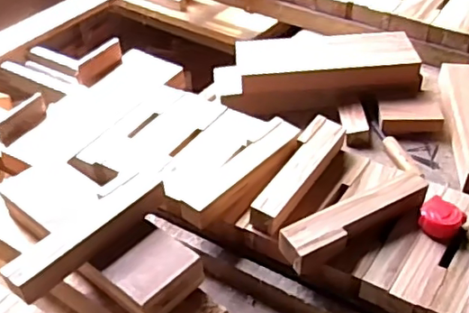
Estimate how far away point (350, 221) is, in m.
0.85
